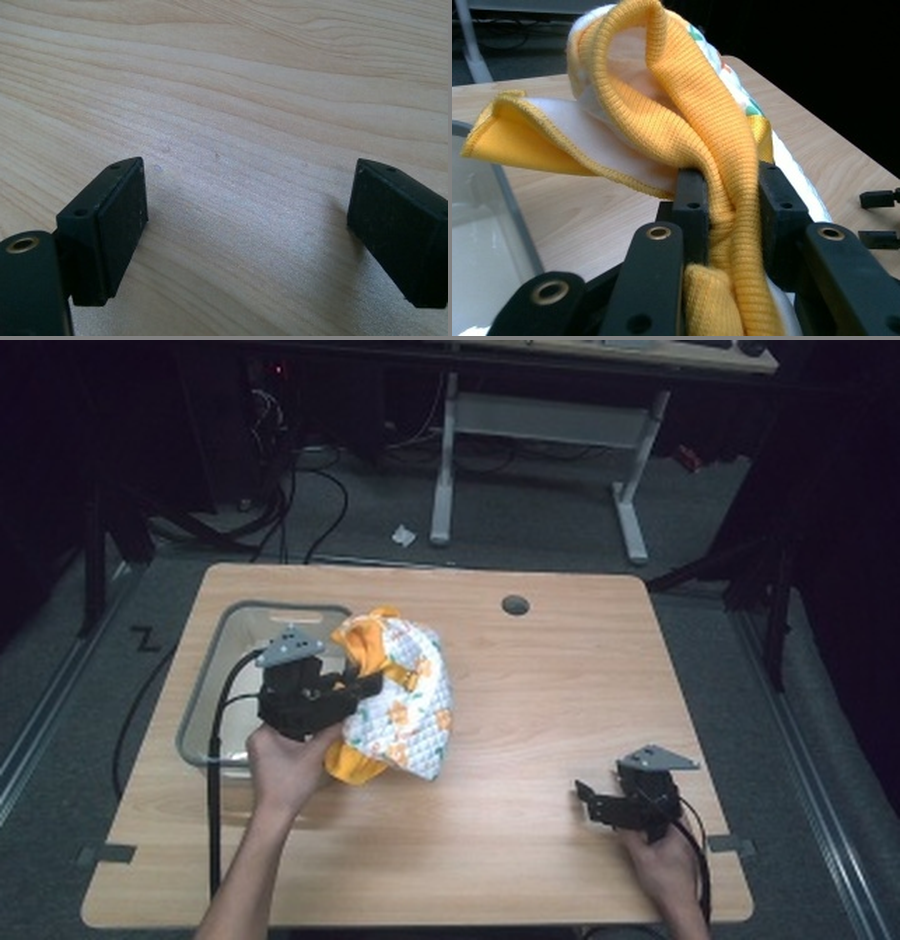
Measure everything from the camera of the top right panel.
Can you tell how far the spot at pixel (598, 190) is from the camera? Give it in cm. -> It's 32.7 cm away.
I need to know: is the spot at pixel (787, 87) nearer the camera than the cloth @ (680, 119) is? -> no
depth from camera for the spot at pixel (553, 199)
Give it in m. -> Around 0.308 m.
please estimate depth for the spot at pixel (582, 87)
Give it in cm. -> Roughly 10.0 cm from the viewpoint.
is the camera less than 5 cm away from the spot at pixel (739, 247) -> no
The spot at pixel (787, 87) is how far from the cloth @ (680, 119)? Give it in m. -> I'd say 1.181 m.
